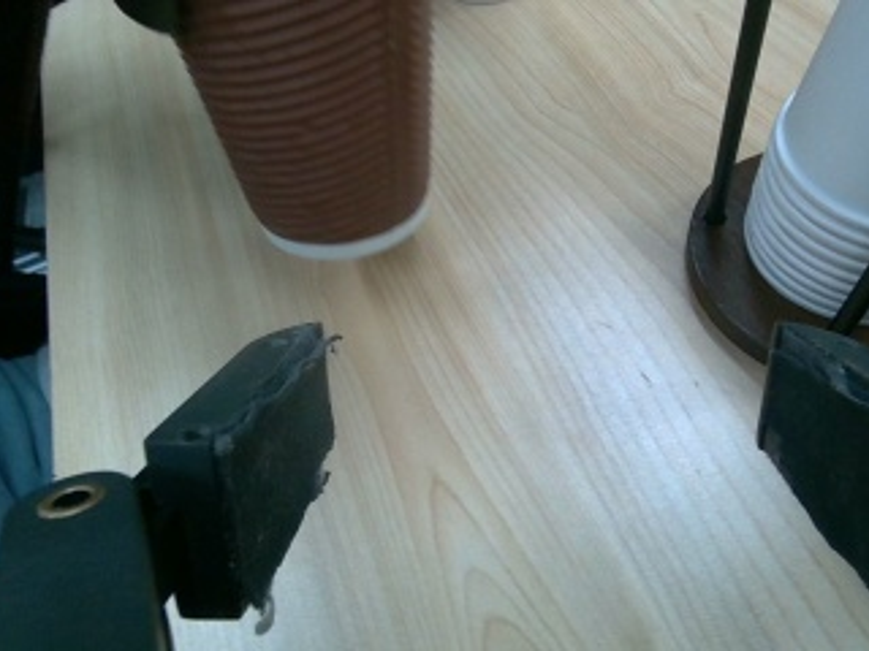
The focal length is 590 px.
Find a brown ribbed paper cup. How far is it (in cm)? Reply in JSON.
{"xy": [310, 69], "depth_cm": 14.5}
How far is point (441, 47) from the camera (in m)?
0.33
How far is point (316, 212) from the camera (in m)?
0.18
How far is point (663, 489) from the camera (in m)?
0.18
